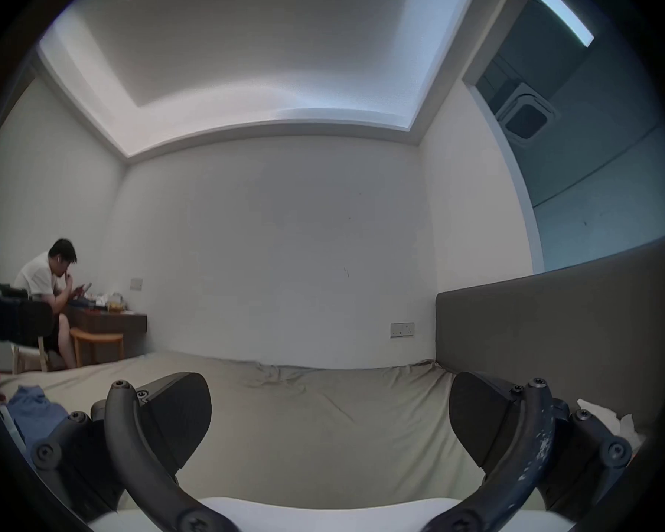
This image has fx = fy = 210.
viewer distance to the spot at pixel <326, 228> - 1.479m
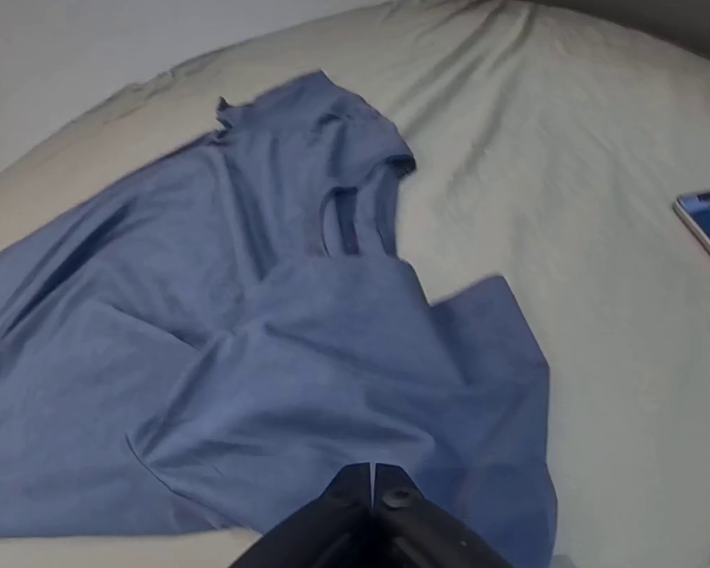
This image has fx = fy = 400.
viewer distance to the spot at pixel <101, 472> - 0.199m
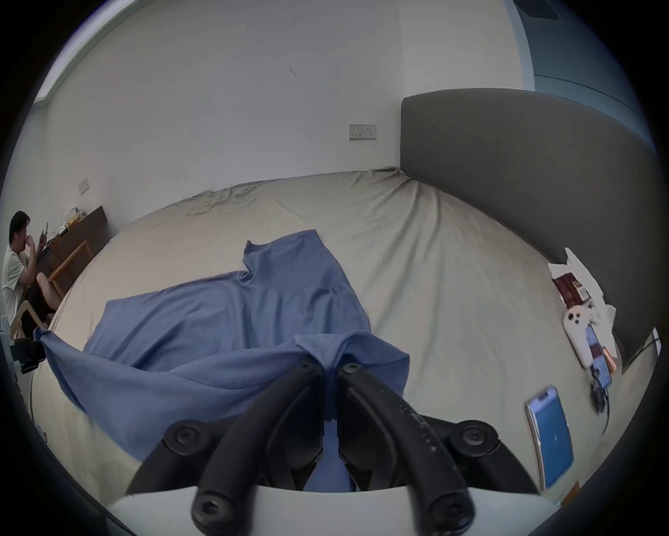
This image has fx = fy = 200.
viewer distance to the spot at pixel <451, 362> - 0.216m
